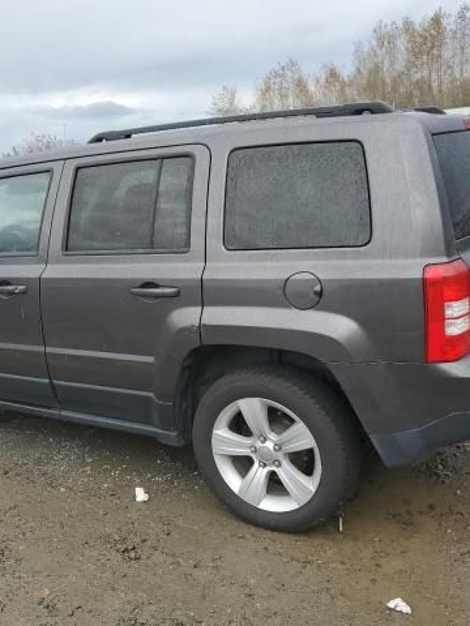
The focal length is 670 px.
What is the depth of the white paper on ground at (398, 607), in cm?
258.9
